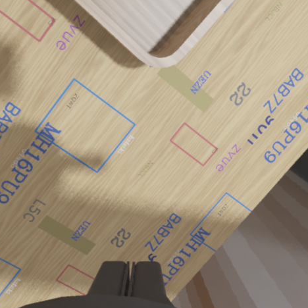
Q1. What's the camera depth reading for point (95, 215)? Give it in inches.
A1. 15.6 in.

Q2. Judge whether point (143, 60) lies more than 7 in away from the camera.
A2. Yes.

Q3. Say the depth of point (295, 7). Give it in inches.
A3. 13.9 in.

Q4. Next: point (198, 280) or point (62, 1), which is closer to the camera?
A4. Point (62, 1).

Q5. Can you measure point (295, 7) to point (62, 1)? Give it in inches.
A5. 8.9 in.

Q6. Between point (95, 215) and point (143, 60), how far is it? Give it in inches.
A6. 7.7 in.

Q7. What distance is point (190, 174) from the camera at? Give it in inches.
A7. 15.6 in.

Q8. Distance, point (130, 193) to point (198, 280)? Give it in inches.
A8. 20.2 in.

